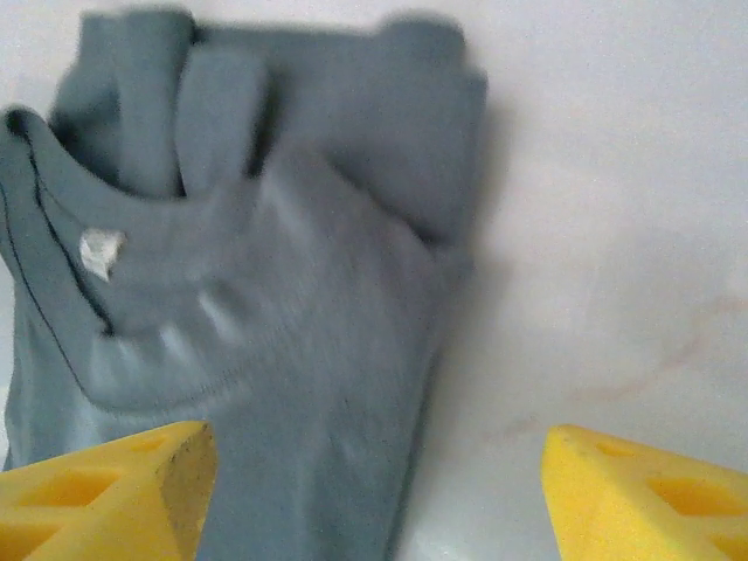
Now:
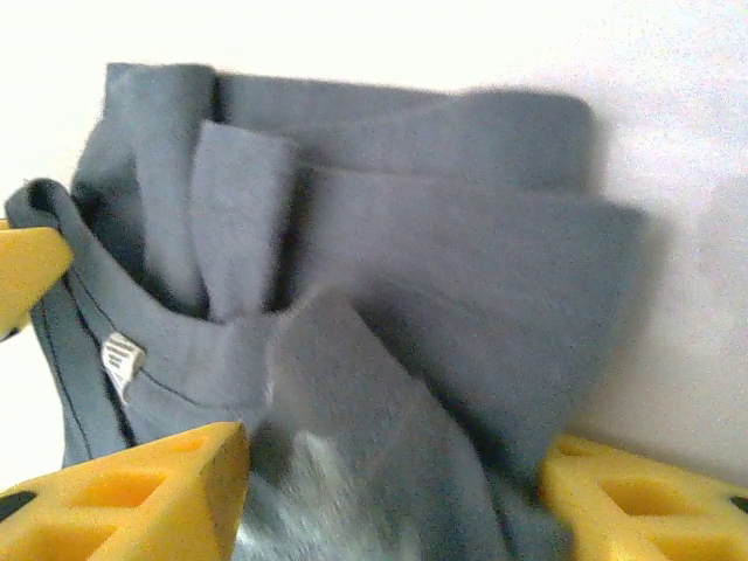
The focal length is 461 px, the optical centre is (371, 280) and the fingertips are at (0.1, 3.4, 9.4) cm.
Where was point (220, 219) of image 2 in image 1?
[204, 120]
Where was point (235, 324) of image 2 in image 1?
[218, 194]
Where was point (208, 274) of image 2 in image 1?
[187, 169]
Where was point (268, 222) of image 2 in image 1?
[249, 118]
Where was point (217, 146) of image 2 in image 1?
[205, 64]
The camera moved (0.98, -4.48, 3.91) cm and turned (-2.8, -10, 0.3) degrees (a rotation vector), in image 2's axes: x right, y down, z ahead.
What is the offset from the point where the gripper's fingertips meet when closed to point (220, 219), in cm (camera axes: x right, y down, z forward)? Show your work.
Match in image 1: (204, 120)
Lens distortion: small
With the camera's turn undone = (204, 120) rotated by (2.8, 10, -0.3) degrees = (287, 103)
Disparity in y = 103 - 219 = -116 px
Pixels from centre = 103 - 280 = -177 px
Depth = (focal length · move down - pixels from centre · move ahead) / disparity = (461 · (-4.48) - (-177) · 3.91) / (-116) = (-2065.28 - (-692.07)) / (-116) = -1373.21 / (-116) = 11.8 cm
Right of the camera = (x - centre x) · depth / focal length = (220 - 371) · 11.8 / 461 = -3.9 cm
Down from the camera = (y - centre y) · depth / focal length = (219 - 280) · 11.8 / 461 = -1.6 cm
Offset = (right, down, depth) - fingertips = (-3.9, -1.6, 11.8) - (0.1, 3.4, 9.4) = (-4.0, -5.0, 2.4) cm
Would closing now pinch that exact spot? no
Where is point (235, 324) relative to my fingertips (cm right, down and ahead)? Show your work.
Match in image 1: (218, 194)
Lens distortion: small
With the camera's turn undone = (218, 194) rotated by (2.8, 10, -0.3) degrees = (302, 175)
Disparity in y = 175 - 324 = -149 px
Pixels from centre = 175 - 280 = -105 px
Depth = (focal length · move down - pixels from centre · move ahead) / disparity = (461 · (-4.48) - (-105) · 3.91) / (-149) = (-2065.28 - (-410.55)) / (-149) = -1654.73 / (-149) = 11.1 cm
Right of the camera = (x - centre x) · depth / focal length = (235 - 371) · 11.1 / 461 = -3.3 cm
Down from the camera = (y - centre y) · depth / focal length = (324 - 280) · 11.1 / 461 = 1.1 cm
Offset = (right, down, depth) - fingertips = (-3.3, 1.1, 11.1) - (0.1, 3.4, 9.4) = (-3.4, -2.3, 1.7) cm
Would closing now pinch that exact spot? no
